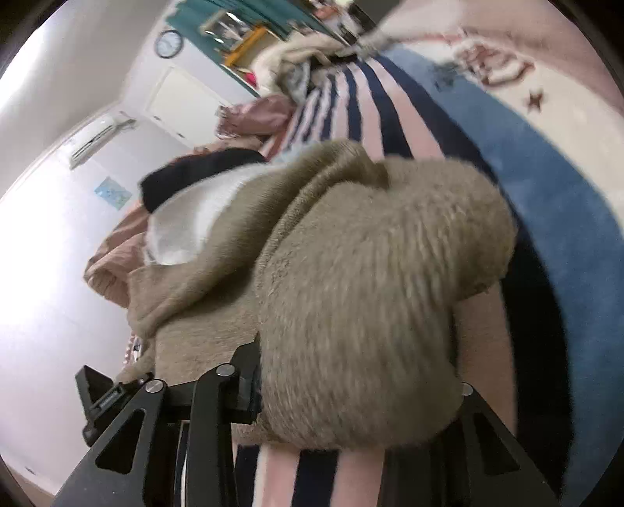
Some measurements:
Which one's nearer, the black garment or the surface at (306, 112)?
The black garment
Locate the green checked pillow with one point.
There isn't a green checked pillow in this view.
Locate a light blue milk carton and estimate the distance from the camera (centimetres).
This image doesn't seem to have a light blue milk carton in it.
